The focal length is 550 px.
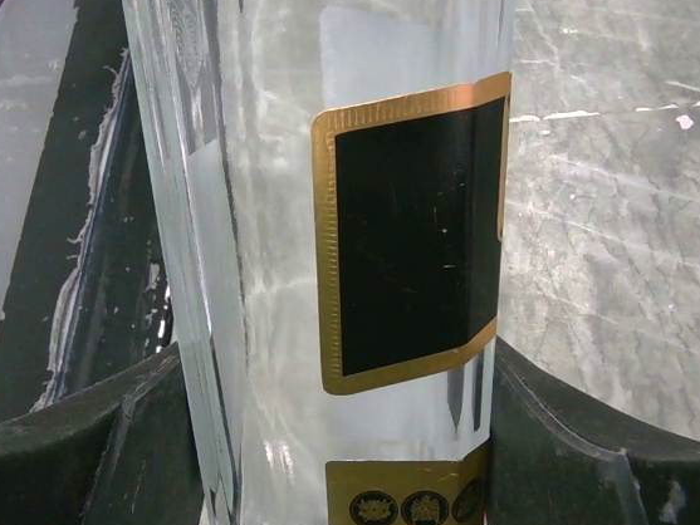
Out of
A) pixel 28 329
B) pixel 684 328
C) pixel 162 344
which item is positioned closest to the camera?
pixel 684 328

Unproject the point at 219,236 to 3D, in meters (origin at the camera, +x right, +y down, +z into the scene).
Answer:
(-0.025, -0.005, 0.104)

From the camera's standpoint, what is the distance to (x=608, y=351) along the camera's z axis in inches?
8.86

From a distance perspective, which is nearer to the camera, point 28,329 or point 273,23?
point 273,23

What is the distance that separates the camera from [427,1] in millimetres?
89

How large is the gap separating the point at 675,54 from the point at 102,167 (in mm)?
324

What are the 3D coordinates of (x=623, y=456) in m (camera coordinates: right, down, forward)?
(0.031, 0.022, 0.060)

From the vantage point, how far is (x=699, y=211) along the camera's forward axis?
0.230m

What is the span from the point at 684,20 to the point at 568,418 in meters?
0.261

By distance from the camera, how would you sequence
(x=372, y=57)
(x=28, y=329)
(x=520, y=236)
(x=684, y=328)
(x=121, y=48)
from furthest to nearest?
(x=121, y=48), (x=28, y=329), (x=520, y=236), (x=684, y=328), (x=372, y=57)

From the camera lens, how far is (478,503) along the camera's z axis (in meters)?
0.114

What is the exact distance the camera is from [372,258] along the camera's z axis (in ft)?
0.314

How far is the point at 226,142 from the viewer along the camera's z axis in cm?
9.8

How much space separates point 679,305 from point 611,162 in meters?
0.072

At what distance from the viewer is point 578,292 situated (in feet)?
0.774

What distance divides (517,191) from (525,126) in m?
0.035

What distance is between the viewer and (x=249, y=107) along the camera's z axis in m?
0.094

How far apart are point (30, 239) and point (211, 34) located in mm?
306

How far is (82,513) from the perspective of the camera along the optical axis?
0.073 meters

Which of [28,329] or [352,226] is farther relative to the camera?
[28,329]

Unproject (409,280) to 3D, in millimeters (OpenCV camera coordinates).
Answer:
(11, 3, 97)

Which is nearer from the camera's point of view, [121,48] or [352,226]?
[352,226]

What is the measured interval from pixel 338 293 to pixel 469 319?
2.5 centimetres
